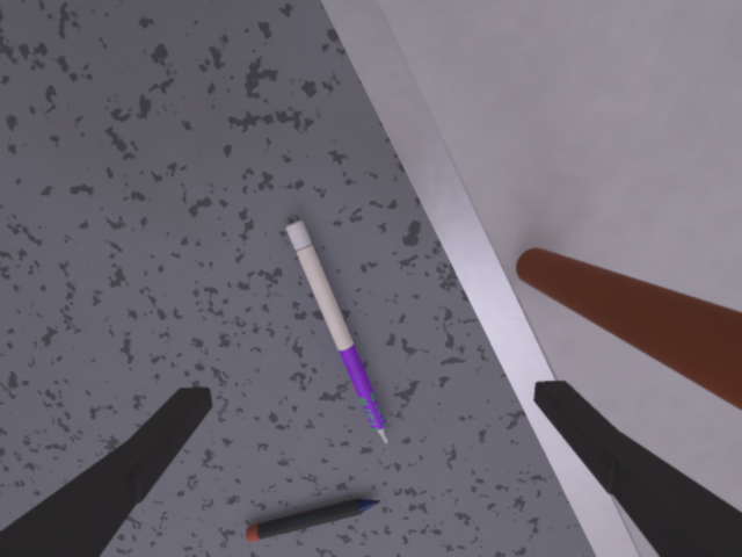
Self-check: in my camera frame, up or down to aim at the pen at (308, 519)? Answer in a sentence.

Pointing the TCP at the pen at (308, 519) means moving it in the image down.

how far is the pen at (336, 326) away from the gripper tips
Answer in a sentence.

The pen at (336, 326) lies roughly 8.7 centimetres from the fingertips.

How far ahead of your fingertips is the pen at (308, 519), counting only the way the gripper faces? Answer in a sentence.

Projected onto the approach axis, the distance from the fingertips to the pen at (308, 519) comes to 8.7 centimetres.

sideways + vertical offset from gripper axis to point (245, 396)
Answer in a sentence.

Before approaching point (245, 396), the arm must first move 7.9 centimetres to the left and 6.1 centimetres down.

